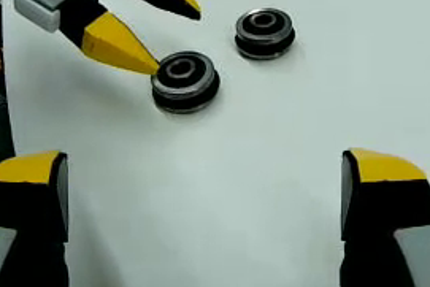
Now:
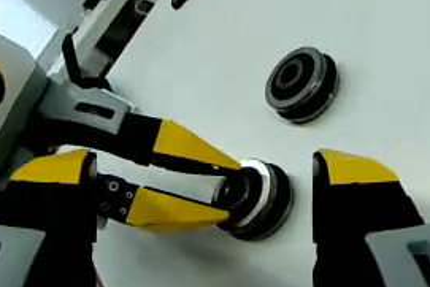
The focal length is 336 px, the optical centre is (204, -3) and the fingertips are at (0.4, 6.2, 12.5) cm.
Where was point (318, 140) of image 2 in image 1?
[251, 73]
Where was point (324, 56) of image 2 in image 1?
[292, 26]
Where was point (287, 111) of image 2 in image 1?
[244, 42]
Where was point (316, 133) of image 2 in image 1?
[253, 70]
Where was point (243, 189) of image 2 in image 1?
[187, 69]
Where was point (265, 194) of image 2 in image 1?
[200, 84]
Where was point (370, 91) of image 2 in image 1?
[305, 68]
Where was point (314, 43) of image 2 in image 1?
[290, 13]
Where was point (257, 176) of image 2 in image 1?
[202, 68]
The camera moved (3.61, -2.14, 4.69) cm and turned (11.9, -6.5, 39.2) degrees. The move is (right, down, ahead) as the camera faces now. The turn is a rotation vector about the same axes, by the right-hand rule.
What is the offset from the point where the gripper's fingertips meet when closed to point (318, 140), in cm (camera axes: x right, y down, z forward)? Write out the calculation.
In image 1: (251, 73)
Lens distortion: too large to triangulate
Depth by eye ≈ 15.7 cm
Right of the camera ≈ 5.9 cm
Down from the camera ≈ 7.5 cm
From the fingertips = (right, down, depth) − fingertips = (5.9, 7.5, 15.7) − (0.4, 6.2, 12.5) = (5.5, 1.3, 3.2) cm
Between the fingers? no
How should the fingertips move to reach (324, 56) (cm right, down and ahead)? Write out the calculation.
In image 1: (292, 26)
Lens distortion: too large to triangulate
Depth by eye ≈ 17.6 cm
Right of the camera ≈ 6.6 cm
Down from the camera ≈ 3.3 cm
From the fingertips = (right, down, depth) − fingertips = (6.6, 3.3, 17.6) − (0.4, 6.2, 12.5) = (6.2, -2.9, 5.1) cm
Between the fingers? no
